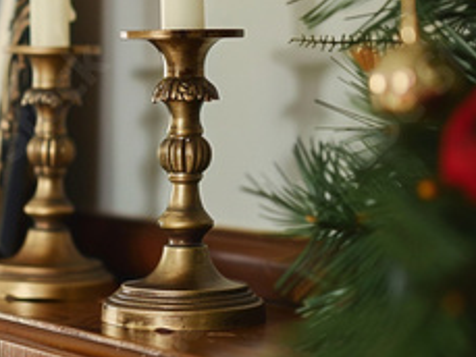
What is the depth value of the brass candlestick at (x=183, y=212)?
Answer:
47.5 inches
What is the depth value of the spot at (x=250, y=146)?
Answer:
51.7 inches
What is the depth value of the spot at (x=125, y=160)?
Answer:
56.3 inches
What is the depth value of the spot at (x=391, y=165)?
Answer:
39.5 inches
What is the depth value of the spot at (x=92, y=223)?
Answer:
57.2 inches
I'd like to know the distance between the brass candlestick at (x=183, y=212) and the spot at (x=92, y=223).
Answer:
10.0 inches
